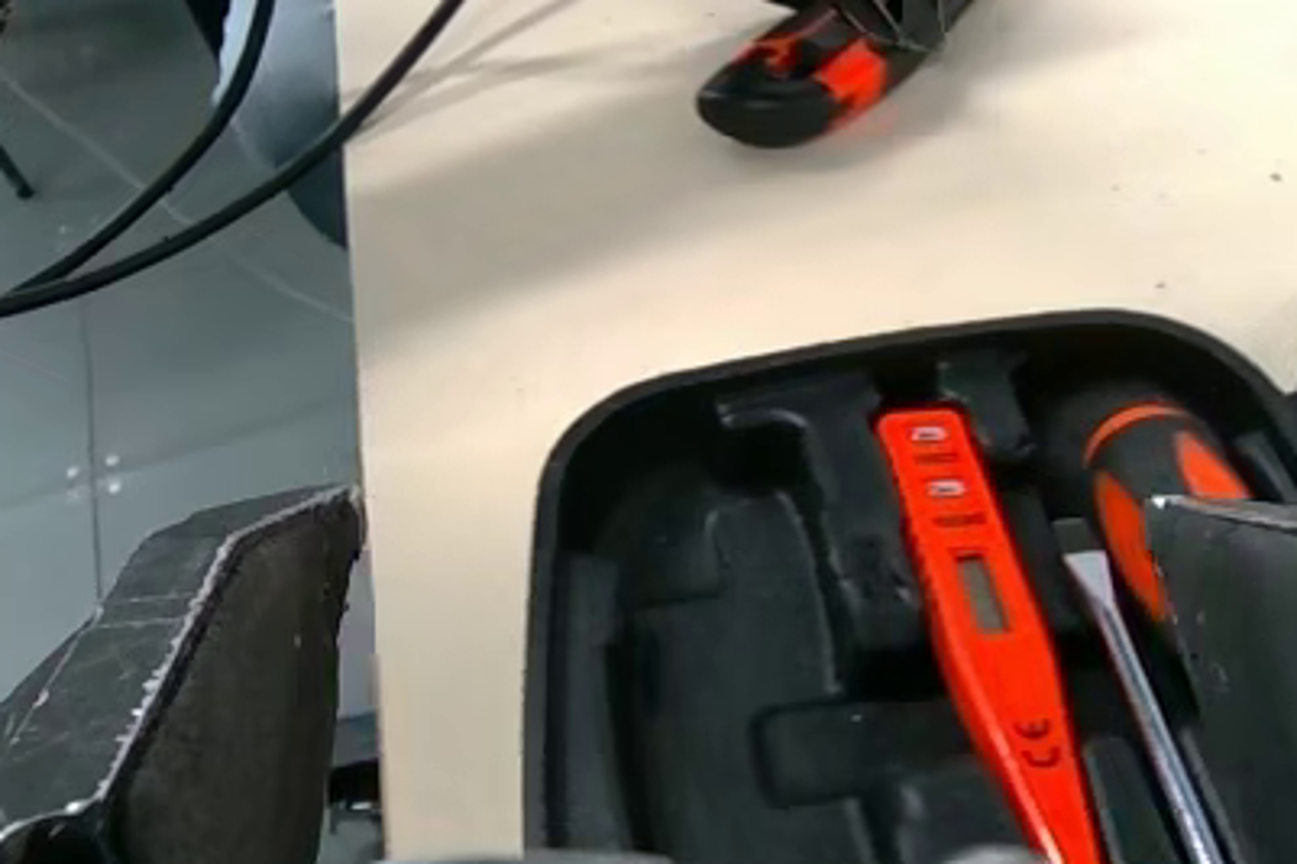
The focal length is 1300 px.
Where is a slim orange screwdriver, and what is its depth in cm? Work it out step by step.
Position in the image: (978, 664)
Edges: (944, 682), (1057, 652)
Size in the image = √((1057 − 944)² + (682 − 652)²) = 117 px
True size ≈ 1.9 cm
Distance from the camera = focal length × true size / size in the image = 1300 × 1.9 / 117 = 21.1 cm
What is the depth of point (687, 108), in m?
0.367
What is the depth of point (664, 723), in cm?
22.7
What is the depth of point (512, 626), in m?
0.248
